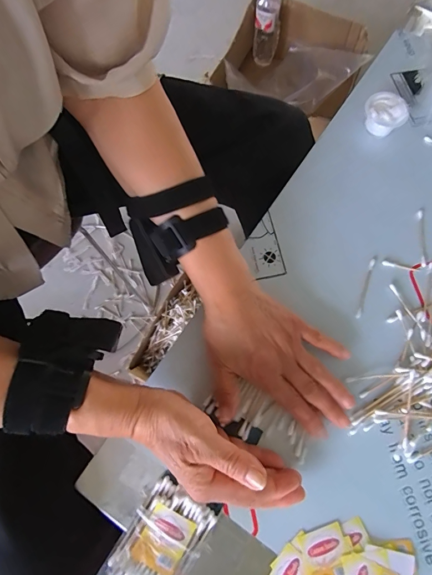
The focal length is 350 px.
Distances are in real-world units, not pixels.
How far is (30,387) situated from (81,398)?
0.118 ft

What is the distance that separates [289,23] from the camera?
1005 millimetres

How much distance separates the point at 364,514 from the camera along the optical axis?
312 millimetres

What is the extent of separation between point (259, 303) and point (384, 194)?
23.4 centimetres

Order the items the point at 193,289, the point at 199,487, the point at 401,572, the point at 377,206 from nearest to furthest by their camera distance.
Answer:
the point at 199,487 → the point at 401,572 → the point at 377,206 → the point at 193,289

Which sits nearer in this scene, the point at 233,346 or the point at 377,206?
the point at 233,346

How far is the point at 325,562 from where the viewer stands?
0.30 meters

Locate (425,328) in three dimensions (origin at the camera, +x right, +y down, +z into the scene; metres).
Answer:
(0.222, 0.043, 0.356)

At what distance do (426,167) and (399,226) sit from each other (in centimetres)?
10.2

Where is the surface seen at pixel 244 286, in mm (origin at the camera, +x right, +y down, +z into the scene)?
(28, -2, 333)

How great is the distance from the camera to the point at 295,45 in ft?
3.35

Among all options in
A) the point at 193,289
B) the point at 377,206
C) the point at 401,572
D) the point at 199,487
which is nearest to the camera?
the point at 199,487

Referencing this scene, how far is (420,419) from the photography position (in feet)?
1.08

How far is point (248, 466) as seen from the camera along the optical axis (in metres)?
0.26

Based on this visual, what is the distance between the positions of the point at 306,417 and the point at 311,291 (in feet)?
0.43

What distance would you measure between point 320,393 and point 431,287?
0.589 ft

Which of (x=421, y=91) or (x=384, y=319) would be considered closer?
(x=384, y=319)

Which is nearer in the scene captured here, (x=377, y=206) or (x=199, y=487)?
(x=199, y=487)

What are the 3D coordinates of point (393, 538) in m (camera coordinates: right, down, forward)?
(0.158, 0.223, 0.305)

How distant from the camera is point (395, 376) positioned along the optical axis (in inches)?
13.40

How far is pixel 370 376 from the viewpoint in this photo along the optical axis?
345 mm

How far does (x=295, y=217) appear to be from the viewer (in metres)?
0.42

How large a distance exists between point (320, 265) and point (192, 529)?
0.937 feet
